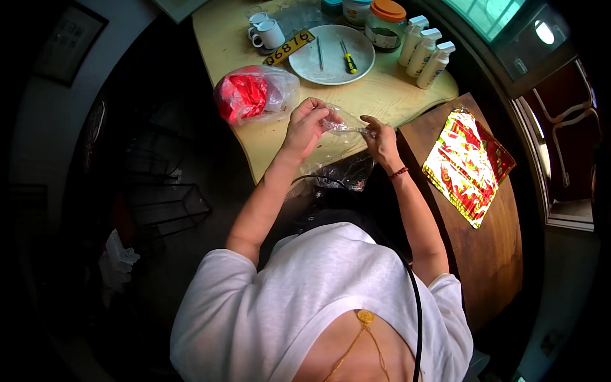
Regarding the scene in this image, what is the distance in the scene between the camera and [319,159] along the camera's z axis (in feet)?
1.90

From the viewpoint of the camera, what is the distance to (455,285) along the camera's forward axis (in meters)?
0.22

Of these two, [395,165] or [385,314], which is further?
[395,165]

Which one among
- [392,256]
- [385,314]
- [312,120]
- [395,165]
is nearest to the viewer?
[385,314]

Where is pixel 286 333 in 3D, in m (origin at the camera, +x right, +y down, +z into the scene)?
(-0.020, 0.138, 0.149)

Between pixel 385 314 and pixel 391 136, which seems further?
pixel 391 136

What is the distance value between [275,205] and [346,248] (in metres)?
0.16

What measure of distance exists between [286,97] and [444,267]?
0.62 metres

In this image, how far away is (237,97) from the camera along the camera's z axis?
16.02 inches

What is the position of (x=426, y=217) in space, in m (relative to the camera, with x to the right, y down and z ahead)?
(0.232, 0.056, 0.331)

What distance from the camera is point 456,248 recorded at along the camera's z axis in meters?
0.43

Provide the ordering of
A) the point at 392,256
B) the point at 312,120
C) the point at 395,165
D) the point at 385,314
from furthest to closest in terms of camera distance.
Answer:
the point at 395,165, the point at 312,120, the point at 392,256, the point at 385,314

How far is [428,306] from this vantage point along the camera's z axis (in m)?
0.18

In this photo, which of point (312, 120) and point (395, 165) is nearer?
point (312, 120)

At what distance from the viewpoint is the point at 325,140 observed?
23.94 inches

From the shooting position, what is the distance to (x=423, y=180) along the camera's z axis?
47.1 centimetres

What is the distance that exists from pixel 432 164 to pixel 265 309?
513 mm

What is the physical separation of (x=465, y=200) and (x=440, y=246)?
24.6 centimetres

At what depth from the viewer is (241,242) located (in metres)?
0.34

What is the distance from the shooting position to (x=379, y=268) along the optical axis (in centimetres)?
23.8

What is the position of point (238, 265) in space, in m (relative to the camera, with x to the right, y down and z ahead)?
(-0.099, 0.110, 0.257)

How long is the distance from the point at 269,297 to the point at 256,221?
0.18 m

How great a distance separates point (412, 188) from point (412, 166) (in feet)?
0.57
